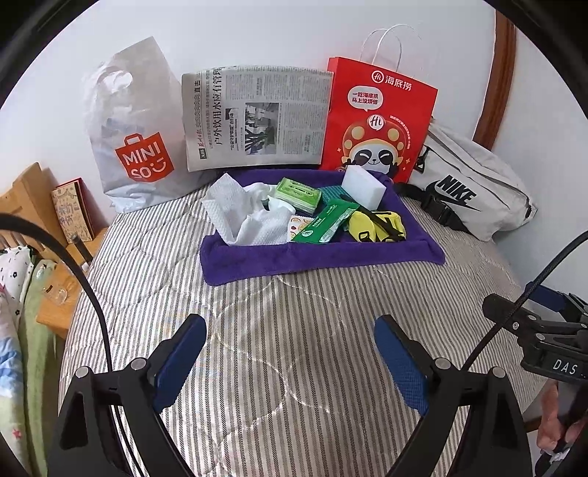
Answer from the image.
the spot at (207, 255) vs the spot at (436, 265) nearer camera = The spot at (207, 255).
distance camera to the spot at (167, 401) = 6.3 cm.
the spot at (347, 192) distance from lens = 40.8 cm.
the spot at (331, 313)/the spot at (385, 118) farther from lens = The spot at (385, 118).
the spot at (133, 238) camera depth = 33.0 cm.
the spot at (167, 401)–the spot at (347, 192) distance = 41.7 cm.
